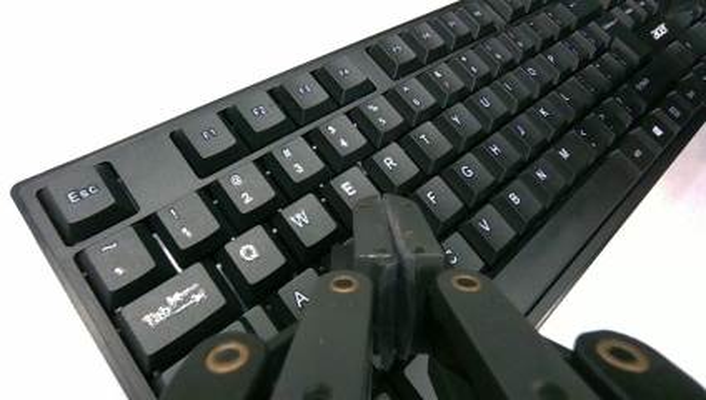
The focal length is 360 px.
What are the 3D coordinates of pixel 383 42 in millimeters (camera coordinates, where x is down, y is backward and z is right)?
(-66, -151, 13)

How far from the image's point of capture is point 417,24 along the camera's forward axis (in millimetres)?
165

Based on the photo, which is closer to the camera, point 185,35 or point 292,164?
point 292,164

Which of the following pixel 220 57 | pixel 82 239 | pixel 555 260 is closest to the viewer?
pixel 82 239

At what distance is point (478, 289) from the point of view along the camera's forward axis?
0.067 m

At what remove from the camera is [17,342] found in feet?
0.322

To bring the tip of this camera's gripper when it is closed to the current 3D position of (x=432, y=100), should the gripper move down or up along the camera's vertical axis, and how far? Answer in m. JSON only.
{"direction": "up", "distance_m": 0.047}

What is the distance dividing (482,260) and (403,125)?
0.056m

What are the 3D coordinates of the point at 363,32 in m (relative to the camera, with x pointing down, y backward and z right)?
(-0.087, -0.187, 0.006)

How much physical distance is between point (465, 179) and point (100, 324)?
119 mm

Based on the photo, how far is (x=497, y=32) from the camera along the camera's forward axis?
0.596 feet

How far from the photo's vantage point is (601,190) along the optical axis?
14.9 cm

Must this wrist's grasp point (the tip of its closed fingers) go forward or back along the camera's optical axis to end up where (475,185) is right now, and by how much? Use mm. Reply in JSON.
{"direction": "forward", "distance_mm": 18}

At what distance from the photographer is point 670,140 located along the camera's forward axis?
0.174 metres

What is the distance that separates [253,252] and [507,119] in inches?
4.67

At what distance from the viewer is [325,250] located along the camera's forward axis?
112 millimetres

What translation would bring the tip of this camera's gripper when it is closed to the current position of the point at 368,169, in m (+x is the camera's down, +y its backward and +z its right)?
(-0.018, -0.011, -0.004)

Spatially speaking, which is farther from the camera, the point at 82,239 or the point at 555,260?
the point at 555,260

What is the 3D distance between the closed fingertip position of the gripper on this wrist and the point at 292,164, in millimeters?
35

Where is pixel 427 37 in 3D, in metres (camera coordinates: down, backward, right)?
(-0.072, -0.159, 0.033)

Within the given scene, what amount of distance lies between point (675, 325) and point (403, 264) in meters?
0.150

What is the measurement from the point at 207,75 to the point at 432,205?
4.24 inches

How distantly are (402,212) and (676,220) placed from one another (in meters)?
0.173

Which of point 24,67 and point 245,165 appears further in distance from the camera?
point 24,67

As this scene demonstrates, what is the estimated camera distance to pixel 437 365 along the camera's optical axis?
0.242 feet

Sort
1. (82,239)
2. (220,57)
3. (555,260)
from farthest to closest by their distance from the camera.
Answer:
(220,57) → (555,260) → (82,239)

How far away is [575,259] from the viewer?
0.449 feet
